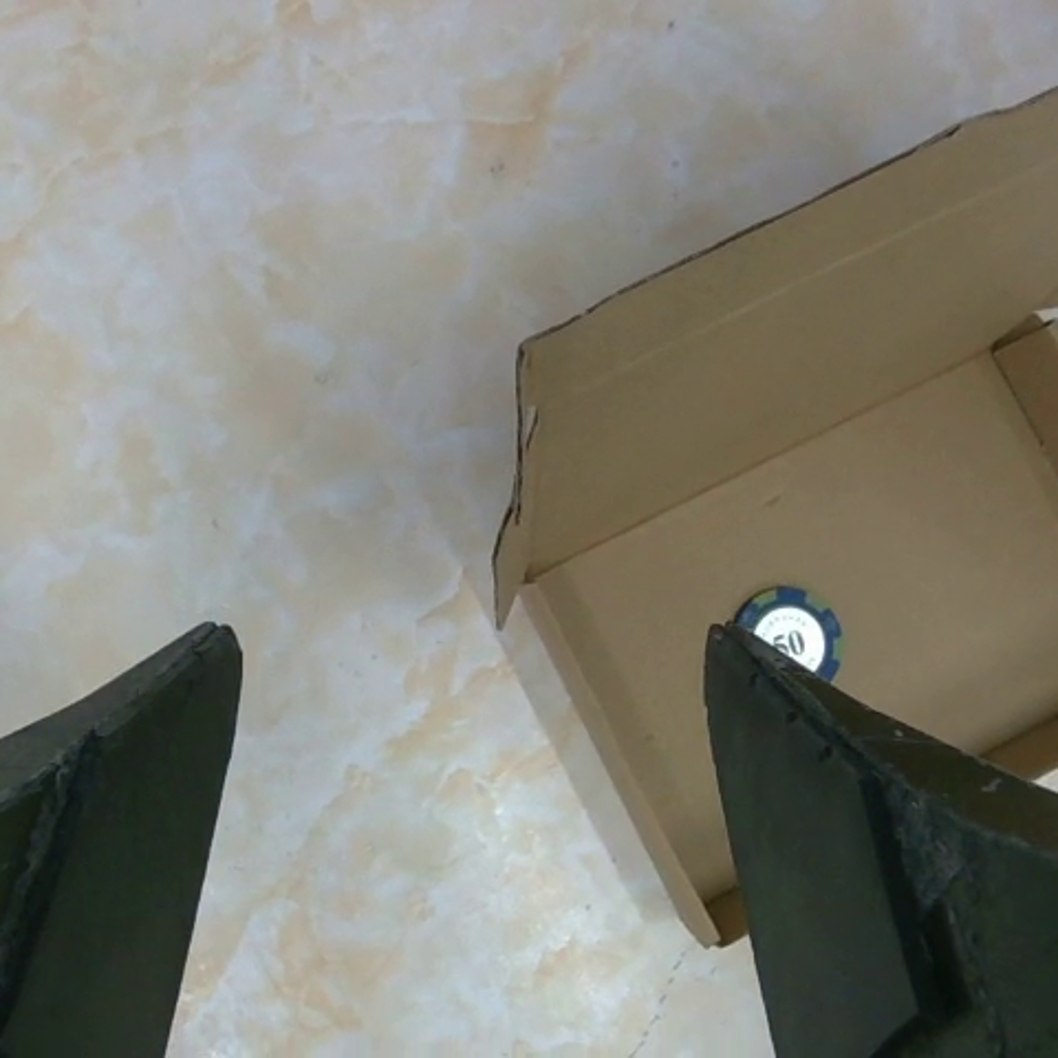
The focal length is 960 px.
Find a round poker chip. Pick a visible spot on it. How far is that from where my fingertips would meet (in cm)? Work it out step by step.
Where the fingertips would meet: pixel (469, 653), depth ≈ 14.9 cm
Round poker chip: pixel (787, 616), depth ≈ 33.6 cm
Ahead = object depth - fingertip depth = 33.6 - 14.9 = 18.7 cm
Right of the fingertips ≈ 11.2 cm
Down from the fingertips ≈ 1.1 cm
Total distance = √(ahead² + right² + down²) = √(18.7² + 11.2² + 1.1²) = 21.8 cm
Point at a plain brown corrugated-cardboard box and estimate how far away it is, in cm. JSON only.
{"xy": [834, 446], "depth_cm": 34.5}
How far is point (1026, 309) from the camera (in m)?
0.309
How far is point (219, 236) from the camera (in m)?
0.343
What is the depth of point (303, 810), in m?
0.327
